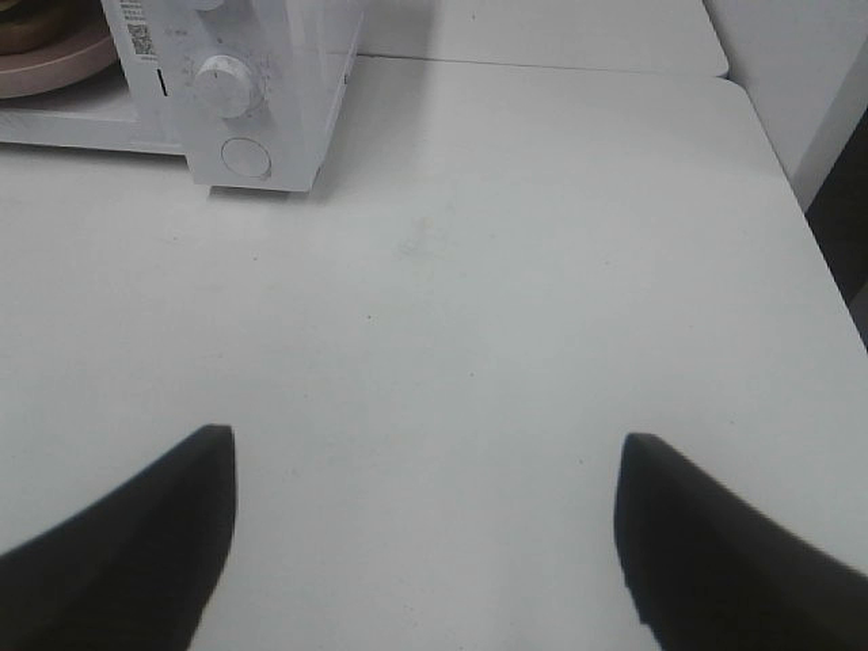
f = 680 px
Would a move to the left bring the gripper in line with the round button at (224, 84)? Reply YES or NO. YES
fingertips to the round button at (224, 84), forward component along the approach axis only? ~35.8 cm
